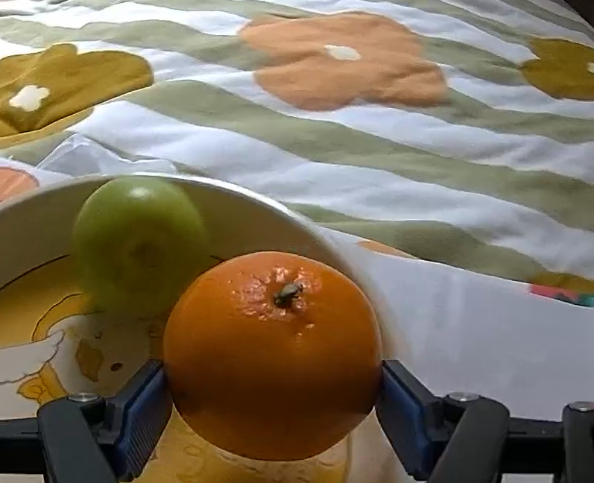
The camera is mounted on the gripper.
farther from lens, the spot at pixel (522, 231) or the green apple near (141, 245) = spot at pixel (522, 231)
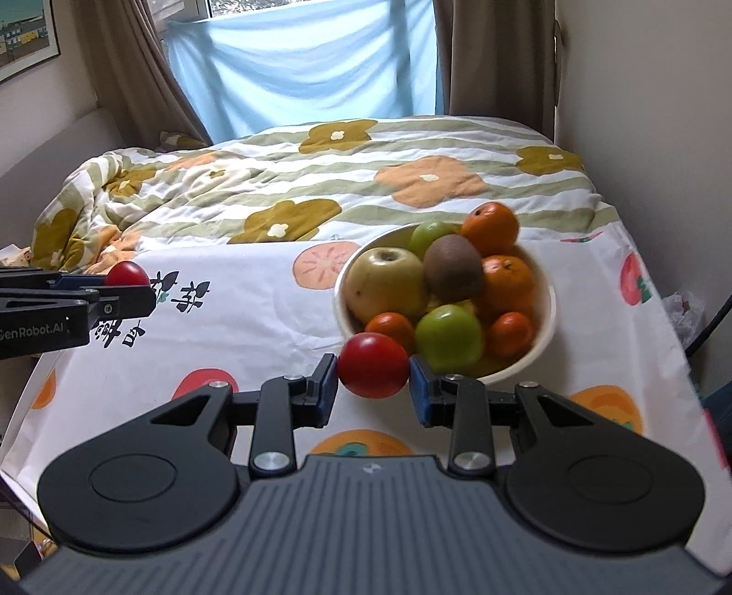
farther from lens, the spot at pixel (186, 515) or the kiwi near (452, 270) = kiwi near (452, 270)
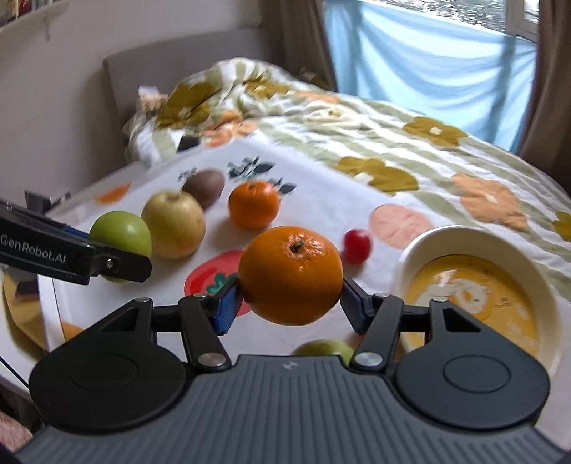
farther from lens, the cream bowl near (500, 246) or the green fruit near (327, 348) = cream bowl
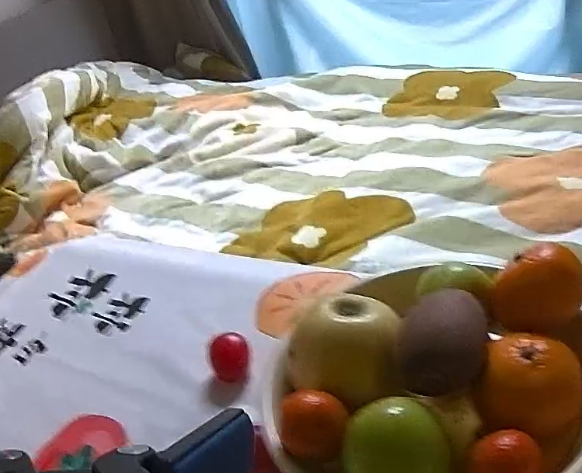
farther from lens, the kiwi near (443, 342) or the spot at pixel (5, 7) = spot at pixel (5, 7)
